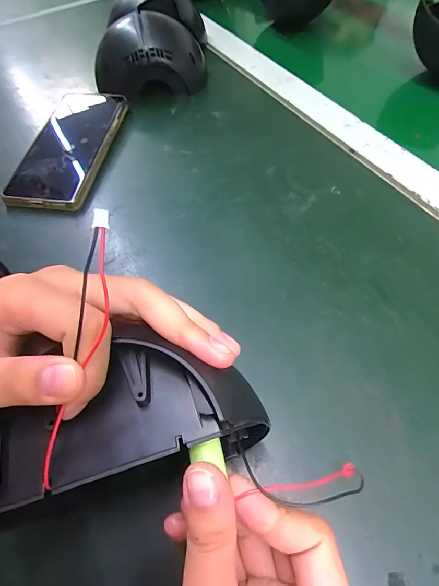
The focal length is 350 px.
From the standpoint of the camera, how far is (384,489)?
0.20 m

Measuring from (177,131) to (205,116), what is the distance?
0.04 m

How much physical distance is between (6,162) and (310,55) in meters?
0.47

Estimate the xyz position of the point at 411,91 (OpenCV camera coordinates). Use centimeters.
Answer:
(24.0, -25.2, 43.8)

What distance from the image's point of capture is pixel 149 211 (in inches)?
12.56

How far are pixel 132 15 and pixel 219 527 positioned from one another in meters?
0.46

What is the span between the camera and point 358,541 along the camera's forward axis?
0.602 ft

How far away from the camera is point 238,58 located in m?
0.43

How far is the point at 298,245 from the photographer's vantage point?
291 mm

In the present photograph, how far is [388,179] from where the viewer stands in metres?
0.32

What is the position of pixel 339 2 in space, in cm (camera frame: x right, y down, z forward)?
(37.1, -89.5, 106.9)

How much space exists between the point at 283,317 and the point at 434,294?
0.11 metres

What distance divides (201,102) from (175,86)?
0.03 meters

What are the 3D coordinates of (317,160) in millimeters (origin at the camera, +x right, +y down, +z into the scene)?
(94, -128, 338)

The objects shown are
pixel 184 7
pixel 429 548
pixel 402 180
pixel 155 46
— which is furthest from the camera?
pixel 184 7

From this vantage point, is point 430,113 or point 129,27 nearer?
point 129,27

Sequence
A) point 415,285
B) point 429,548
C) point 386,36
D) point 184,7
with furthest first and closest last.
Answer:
point 386,36, point 184,7, point 415,285, point 429,548

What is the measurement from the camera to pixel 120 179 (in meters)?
0.33

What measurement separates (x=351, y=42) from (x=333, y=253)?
1.35m

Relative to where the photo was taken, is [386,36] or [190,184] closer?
[190,184]

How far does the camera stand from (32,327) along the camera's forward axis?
0.443 feet

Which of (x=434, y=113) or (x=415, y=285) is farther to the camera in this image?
(x=434, y=113)

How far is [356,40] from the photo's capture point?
4.054 ft
